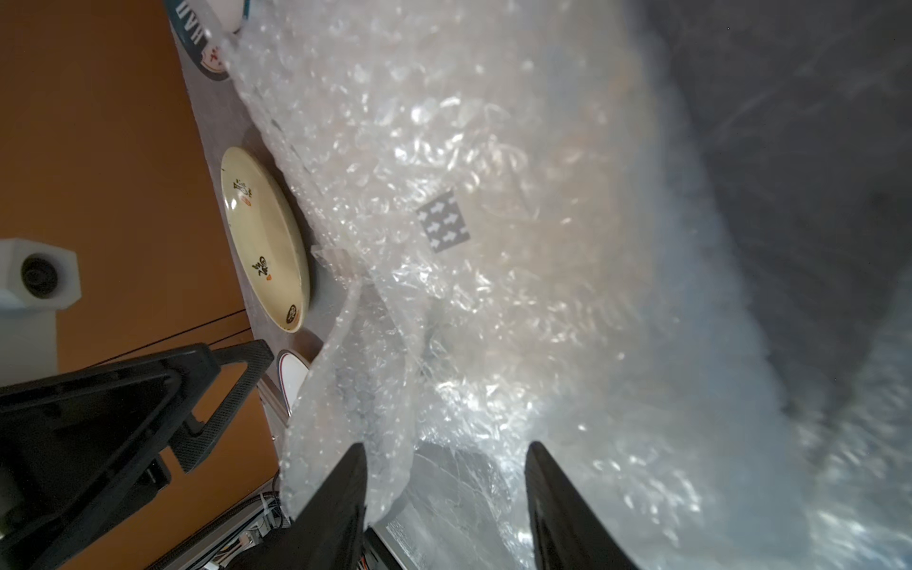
Input: I need the image direction: is the plate seen at 258,210 up or down from the bubble wrap seen at 565,327 in this shot?
[a] down [b] up
Output: [b] up
Input: Looking at the plate seen at 258,210, would the bubble wrap seen at 565,327 have to come closer to the camera or go farther from it to end up there?
[a] closer [b] farther
Output: [b] farther
Input: Pick the plate seen at 258,210 as your reference: is the bubble wrap seen at 565,327 to the left or to the right in the frame?
[a] left [b] right
Output: [b] right
